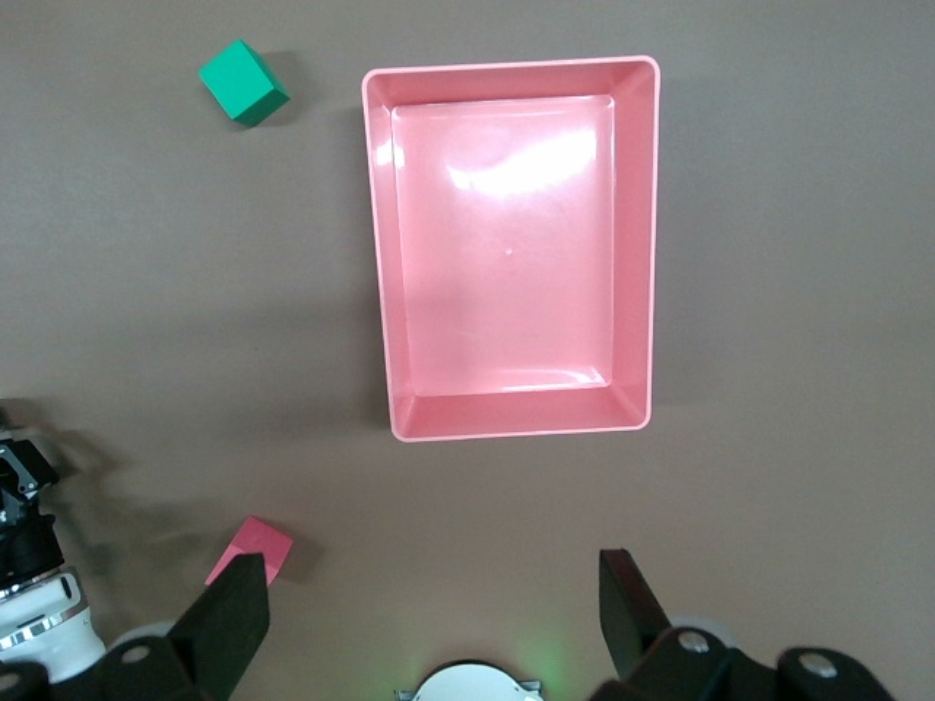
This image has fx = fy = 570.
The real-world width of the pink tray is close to 0.243 metres.
